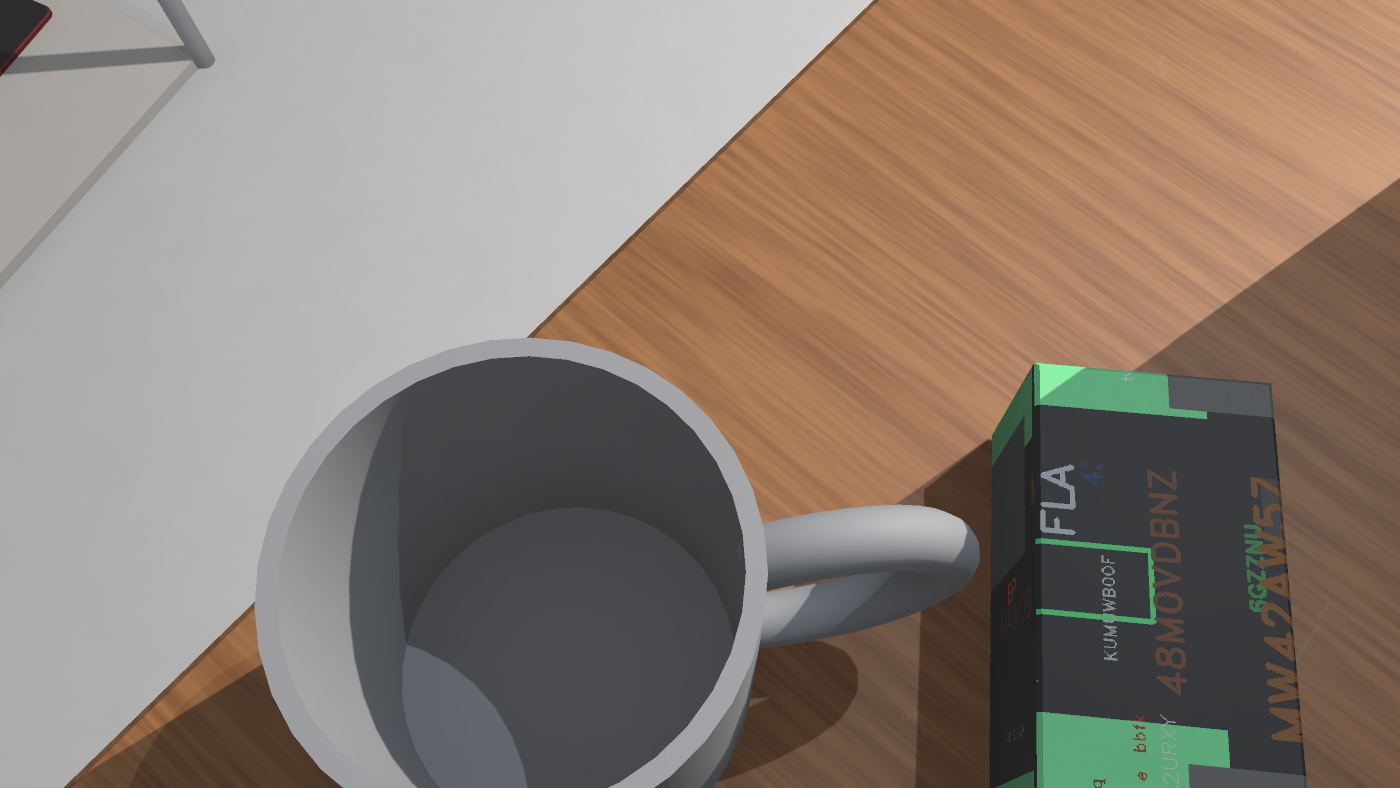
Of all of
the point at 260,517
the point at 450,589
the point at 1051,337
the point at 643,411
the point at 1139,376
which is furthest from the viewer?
the point at 260,517

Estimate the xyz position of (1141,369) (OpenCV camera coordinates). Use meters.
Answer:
(0.094, -0.005, 0.261)

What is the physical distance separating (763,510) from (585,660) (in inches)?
1.84

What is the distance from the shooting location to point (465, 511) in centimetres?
22.8

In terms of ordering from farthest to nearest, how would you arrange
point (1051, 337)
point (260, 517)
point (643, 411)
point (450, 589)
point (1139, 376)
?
point (260, 517) → point (1051, 337) → point (450, 589) → point (1139, 376) → point (643, 411)

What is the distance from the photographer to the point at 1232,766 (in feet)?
0.632

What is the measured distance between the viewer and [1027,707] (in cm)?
20.3

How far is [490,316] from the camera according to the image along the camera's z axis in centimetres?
126.9

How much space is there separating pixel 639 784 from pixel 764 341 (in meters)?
0.126

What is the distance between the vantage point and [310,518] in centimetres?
17.6

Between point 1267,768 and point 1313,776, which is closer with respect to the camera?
point 1267,768

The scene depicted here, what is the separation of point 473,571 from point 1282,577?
0.146m

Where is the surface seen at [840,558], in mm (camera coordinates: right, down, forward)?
(20, 24, 177)

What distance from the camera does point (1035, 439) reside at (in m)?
0.215

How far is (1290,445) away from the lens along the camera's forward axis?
0.833 ft

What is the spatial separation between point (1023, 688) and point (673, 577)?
0.229 feet

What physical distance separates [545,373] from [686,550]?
6.9 cm

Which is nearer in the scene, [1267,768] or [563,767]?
[1267,768]

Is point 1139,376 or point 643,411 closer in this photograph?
point 643,411

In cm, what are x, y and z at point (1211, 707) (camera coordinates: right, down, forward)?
(8.2, 5.0, 19.6)

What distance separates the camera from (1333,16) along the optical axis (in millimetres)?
297

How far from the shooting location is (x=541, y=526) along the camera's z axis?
0.244 meters

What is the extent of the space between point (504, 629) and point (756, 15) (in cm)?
128.1
